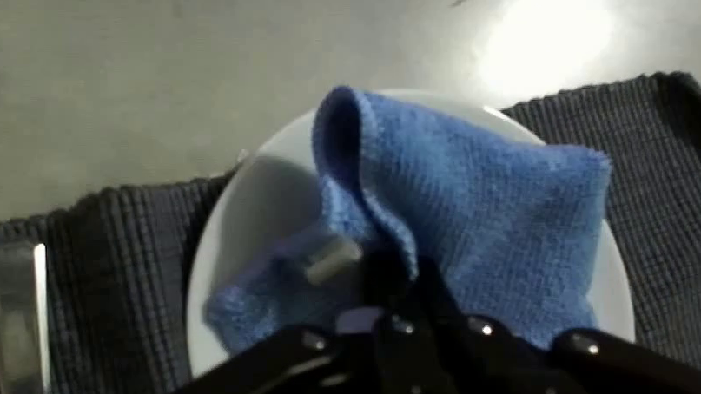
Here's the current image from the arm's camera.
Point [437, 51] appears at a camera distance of 22.7 cm.
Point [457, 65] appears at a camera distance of 22.8 cm.
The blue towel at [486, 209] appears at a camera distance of 16.5 cm.
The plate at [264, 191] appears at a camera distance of 18.6 cm.
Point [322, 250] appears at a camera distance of 16.1 cm.
